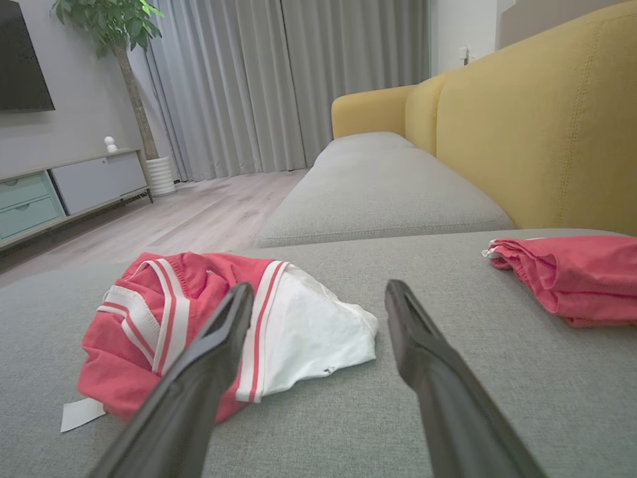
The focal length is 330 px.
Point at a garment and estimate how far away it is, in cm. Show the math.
Location: (312, 332)
Edge pixels: (85, 334), (373, 342)
Size in the image = √((373 - 85)² + (342 - 334)²) = 288 px
Physical size ≈ 22.2 cm
Depth = focal length · physical size / size in the image = 330 · 22.2 / 288 = 25.4 cm
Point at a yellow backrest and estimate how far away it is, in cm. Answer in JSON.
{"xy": [586, 118], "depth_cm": 49.1}
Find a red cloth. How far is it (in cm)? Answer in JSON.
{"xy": [607, 281], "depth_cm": 23.4}
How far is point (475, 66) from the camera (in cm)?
104.0
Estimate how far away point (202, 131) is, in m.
3.734
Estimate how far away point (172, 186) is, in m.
3.341
